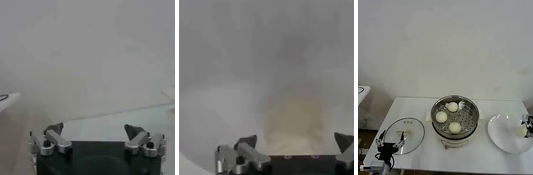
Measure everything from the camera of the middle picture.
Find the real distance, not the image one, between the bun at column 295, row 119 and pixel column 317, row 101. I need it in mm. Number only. 38
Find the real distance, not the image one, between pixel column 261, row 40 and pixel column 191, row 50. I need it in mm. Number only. 79
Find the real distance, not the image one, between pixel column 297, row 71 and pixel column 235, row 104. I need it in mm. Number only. 87
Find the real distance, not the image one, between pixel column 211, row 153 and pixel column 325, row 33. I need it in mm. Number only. 205
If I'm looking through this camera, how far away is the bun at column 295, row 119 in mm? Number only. 247
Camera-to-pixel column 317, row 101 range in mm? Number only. 248
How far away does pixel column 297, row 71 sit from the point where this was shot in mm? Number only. 241
